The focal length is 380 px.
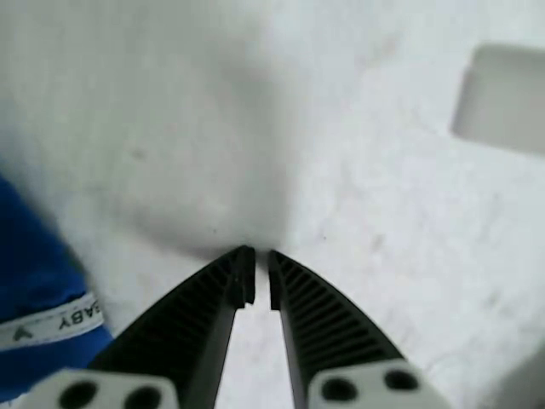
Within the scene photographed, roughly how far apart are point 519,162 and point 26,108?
0.583 feet

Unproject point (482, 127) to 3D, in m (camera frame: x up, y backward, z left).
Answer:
(0.027, -0.138, -0.075)

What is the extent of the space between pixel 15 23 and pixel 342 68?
0.105m

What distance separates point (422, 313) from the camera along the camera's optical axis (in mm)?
180

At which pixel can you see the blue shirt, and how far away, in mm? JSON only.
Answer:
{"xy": [35, 280], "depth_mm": 141}

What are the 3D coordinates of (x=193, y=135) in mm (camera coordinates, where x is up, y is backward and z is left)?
(25, -138, 28)

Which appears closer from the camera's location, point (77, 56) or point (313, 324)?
point (313, 324)

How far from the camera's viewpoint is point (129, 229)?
15.7cm

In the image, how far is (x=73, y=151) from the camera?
14.0cm

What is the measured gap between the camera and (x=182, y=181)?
0.146 metres

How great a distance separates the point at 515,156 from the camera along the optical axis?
0.143m

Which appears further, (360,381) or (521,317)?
(521,317)

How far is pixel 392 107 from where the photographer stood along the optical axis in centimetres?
13.4

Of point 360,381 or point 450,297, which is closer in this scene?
point 360,381

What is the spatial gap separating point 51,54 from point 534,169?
175 mm

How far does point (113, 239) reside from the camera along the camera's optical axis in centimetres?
15.9

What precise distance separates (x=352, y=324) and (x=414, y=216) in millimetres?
73

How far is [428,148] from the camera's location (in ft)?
0.463
